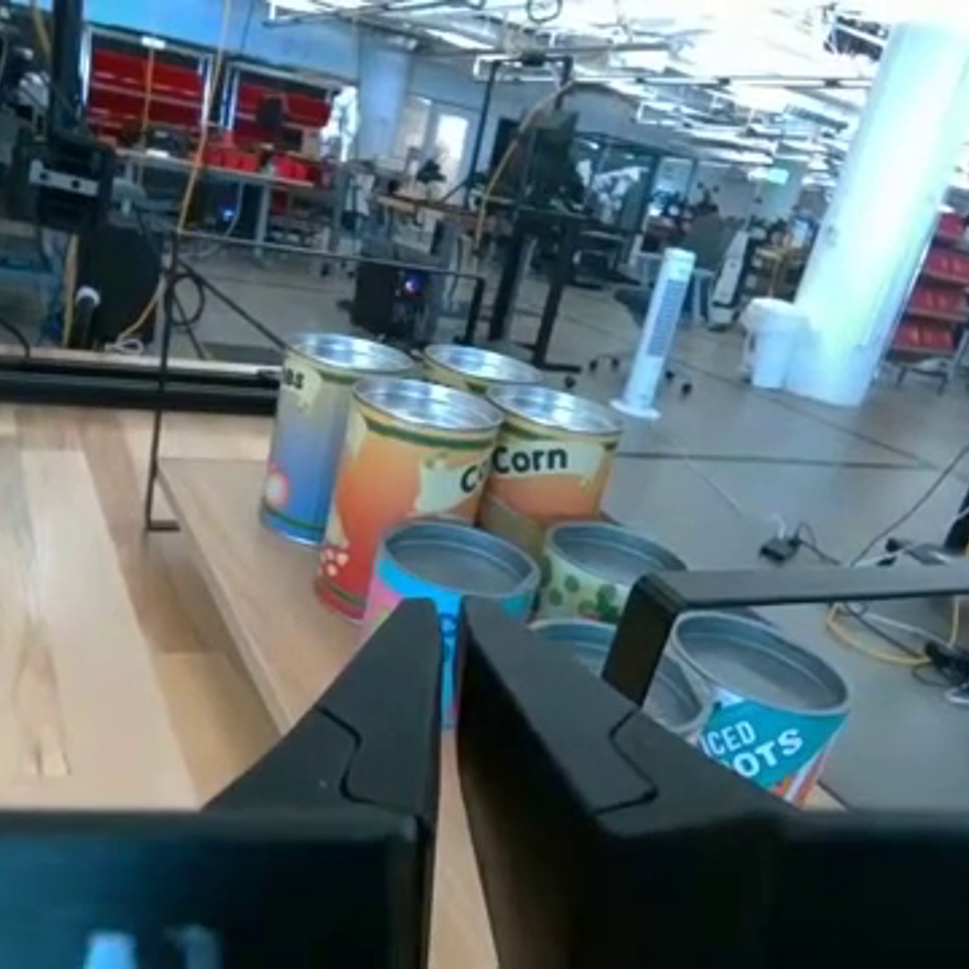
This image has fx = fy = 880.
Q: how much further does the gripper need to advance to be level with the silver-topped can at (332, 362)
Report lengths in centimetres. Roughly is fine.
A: 35 cm
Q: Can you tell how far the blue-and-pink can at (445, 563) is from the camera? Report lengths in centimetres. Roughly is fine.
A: 35 cm
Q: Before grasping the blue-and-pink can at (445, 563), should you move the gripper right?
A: yep
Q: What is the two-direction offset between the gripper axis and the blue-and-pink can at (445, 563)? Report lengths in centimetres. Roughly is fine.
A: right 2 cm; down 9 cm
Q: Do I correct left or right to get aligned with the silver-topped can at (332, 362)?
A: left
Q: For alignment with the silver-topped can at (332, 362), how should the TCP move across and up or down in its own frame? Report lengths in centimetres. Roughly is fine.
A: left 2 cm; down 4 cm
